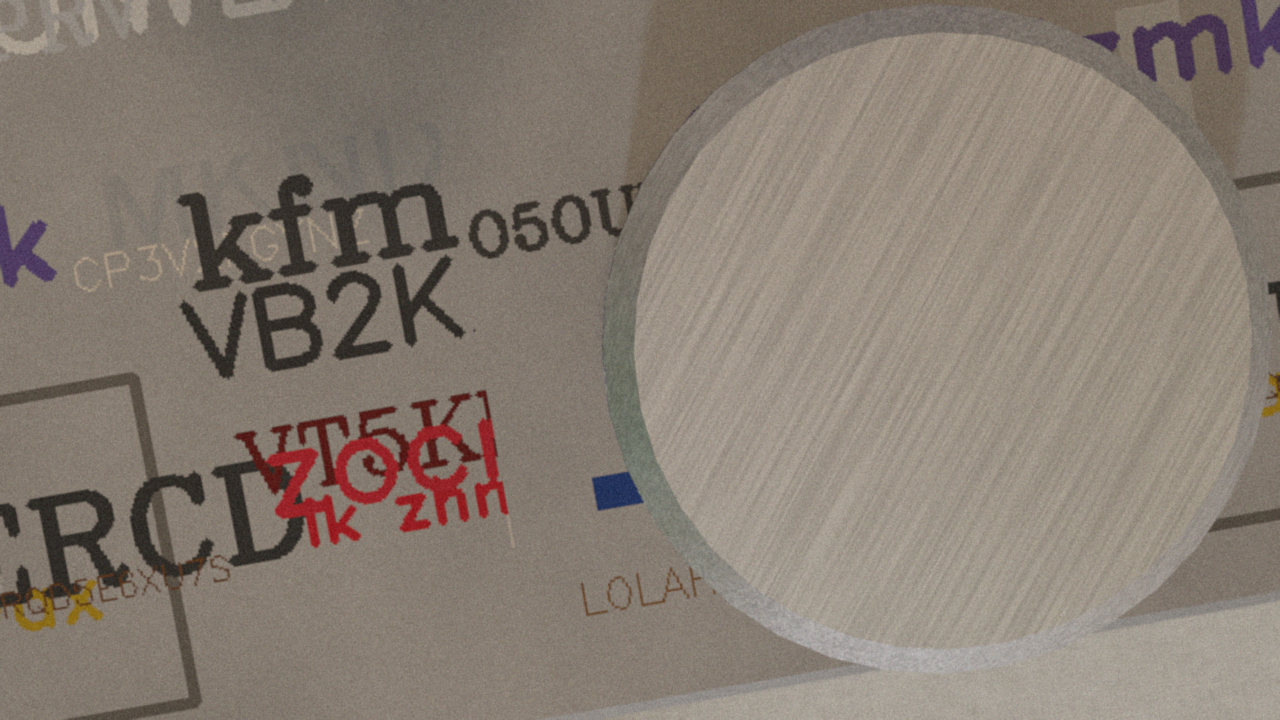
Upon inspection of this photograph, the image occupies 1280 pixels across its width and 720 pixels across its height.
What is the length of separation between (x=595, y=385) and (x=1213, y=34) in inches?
4.02

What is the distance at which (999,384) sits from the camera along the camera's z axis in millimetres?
215

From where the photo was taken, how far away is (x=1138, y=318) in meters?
0.215

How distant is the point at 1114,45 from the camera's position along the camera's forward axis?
0.247 m

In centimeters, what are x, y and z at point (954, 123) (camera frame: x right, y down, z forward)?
(3.9, -2.9, 21.3)

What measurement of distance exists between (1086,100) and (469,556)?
108 millimetres

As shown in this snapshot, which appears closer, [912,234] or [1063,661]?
[912,234]

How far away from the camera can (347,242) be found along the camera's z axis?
0.249 meters

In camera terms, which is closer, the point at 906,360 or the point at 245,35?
the point at 906,360

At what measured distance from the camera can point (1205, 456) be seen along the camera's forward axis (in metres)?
0.216

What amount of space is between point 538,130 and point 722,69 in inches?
1.09

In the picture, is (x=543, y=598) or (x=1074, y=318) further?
(x=543, y=598)

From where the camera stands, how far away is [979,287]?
21.4cm

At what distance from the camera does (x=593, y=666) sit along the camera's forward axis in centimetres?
25.3

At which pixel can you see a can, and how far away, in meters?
(936, 338), 0.215 meters

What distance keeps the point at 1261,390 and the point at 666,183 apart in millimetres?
80

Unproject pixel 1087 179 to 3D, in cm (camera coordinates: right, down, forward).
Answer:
(5.5, -2.2, 21.4)

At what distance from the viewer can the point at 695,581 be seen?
252 millimetres
